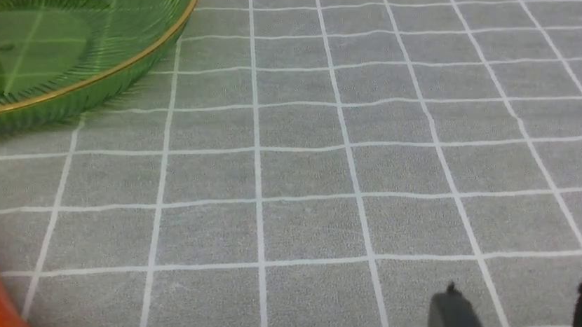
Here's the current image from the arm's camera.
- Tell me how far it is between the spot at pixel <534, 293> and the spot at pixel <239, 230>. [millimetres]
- about 130 mm
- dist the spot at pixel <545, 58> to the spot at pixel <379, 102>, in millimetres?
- about 124 mm
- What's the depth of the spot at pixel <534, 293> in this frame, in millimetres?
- about 268 mm
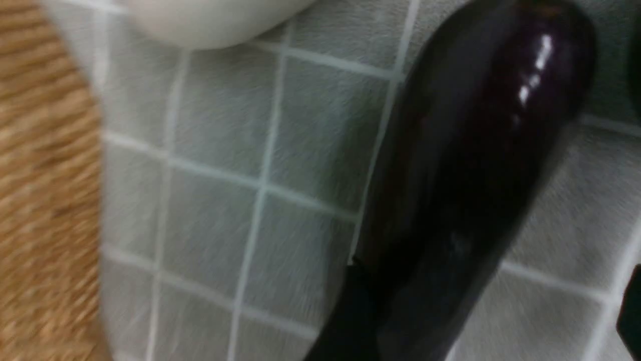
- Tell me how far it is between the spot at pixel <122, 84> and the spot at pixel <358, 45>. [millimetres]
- about 96 mm
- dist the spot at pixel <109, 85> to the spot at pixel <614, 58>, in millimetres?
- about 173 mm
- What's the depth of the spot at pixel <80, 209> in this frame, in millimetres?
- about 186 mm
